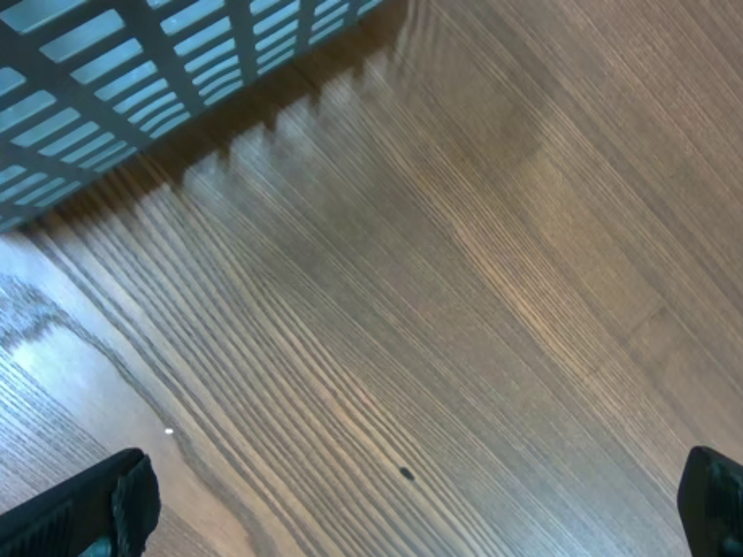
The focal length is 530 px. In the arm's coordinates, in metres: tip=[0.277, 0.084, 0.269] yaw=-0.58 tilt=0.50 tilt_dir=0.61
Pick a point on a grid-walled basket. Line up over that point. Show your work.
Grid-walled basket: at (50, 83)
Going straight down, the gripper lands at: (338, 340)
Offset right in the image ≈ -0.108 m
Offset up in the image ≈ 0.105 m
Image right, in the arm's axes = (cos(yaw), sin(yaw)) = (cos(-0.58), sin(-0.58)) = (0.836, -0.548)
Image up, in the arm's axes = (-sin(yaw), cos(yaw)) = (0.548, 0.836)
Move = offset right * image right + offset up * image up = -0.108 * (0.836, -0.548) + 0.105 * (0.548, 0.836) = (-0.033, 0.147) m
Goal = tip + move = (0.277, 0.084) + (-0.033, 0.147) = (0.244, 0.231) m
Length of the move = sqrt((-0.033)^2 + 0.147^2) = 0.151 m
Lined up already (within 0.02 m)? 0.151 >= 0.02, so no
